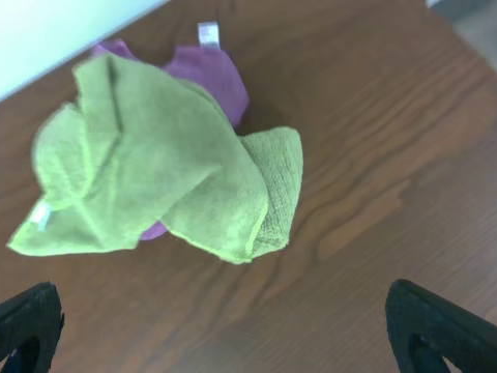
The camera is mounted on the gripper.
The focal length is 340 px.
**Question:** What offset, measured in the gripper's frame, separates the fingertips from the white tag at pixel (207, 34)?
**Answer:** 1.3 centimeters to the left, 6.9 centimeters up, 32.1 centimeters forward

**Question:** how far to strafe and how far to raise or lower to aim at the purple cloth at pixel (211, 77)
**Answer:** 0.8 centimeters to the left, 2.8 centimeters up

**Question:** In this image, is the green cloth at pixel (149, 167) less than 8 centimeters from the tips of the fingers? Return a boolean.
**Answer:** False

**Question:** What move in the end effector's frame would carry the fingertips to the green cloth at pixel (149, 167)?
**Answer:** 5.5 centimeters to the left, 2.7 centimeters down, 17.7 centimeters forward

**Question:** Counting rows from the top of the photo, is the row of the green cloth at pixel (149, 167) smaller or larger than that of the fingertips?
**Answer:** Smaller

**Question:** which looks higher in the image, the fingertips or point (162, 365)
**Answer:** The fingertips

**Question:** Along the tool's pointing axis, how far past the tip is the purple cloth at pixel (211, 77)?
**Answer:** 29.2 centimeters

